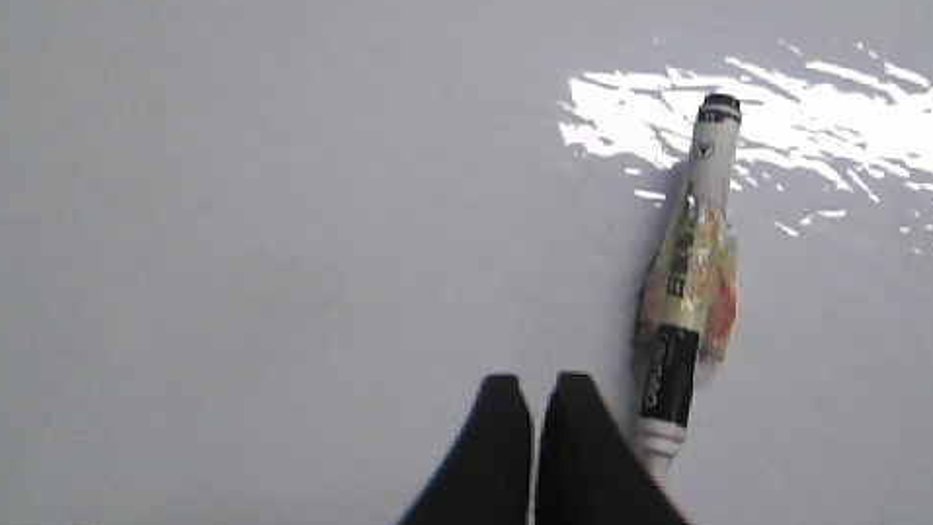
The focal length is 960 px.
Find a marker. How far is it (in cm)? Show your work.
Pixel: (686, 317)
Edge pixels: (646, 278), (734, 300)
Size in the image = √((734 − 646)² + (300 − 278)²) = 91 px
Actual size ≈ 2.8 cm
Distance = focal length × actual size ÷ size in the image = 960 × 2.8 ÷ 91 = 29.5 cm
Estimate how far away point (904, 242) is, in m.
0.335
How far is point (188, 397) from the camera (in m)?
0.292
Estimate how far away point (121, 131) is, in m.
0.322
